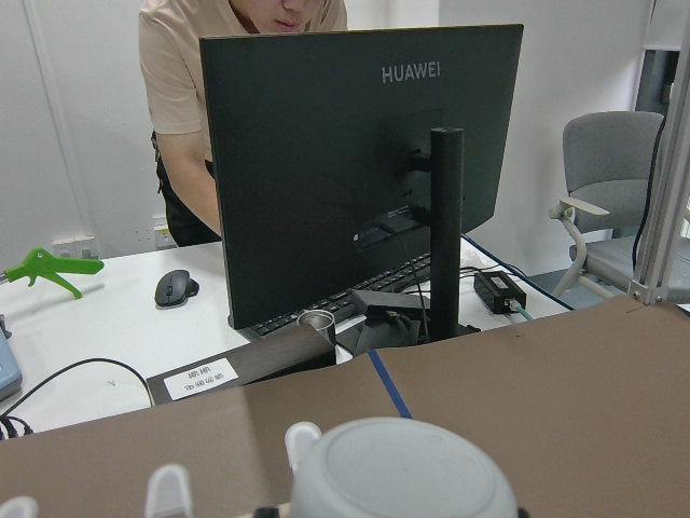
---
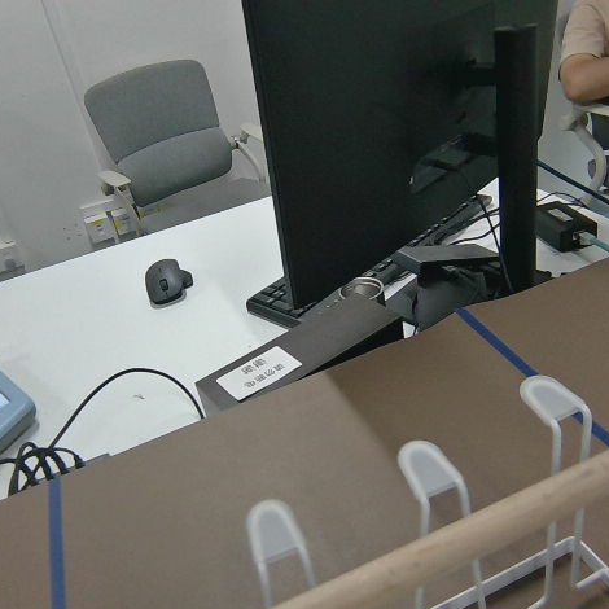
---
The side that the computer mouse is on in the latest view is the left.
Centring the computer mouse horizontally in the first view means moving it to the right.
